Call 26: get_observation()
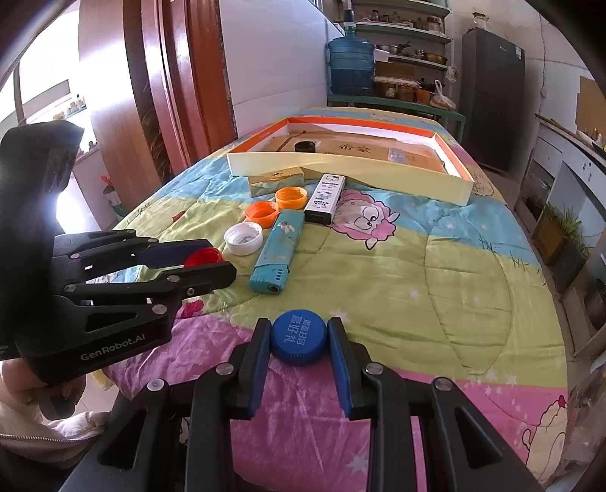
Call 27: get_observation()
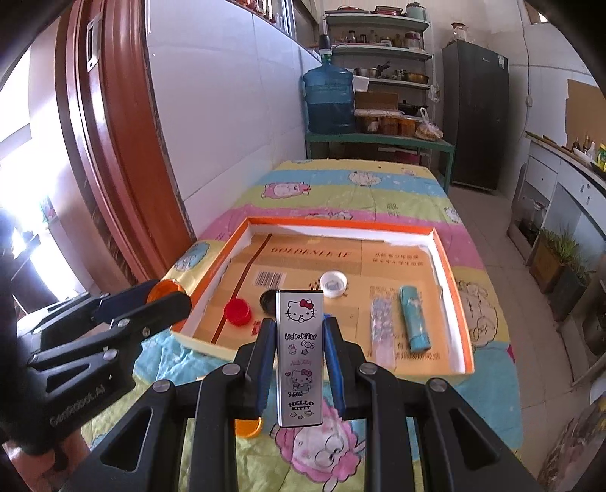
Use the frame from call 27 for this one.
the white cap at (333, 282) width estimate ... 3 centimeters
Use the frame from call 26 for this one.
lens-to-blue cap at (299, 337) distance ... 11 centimeters
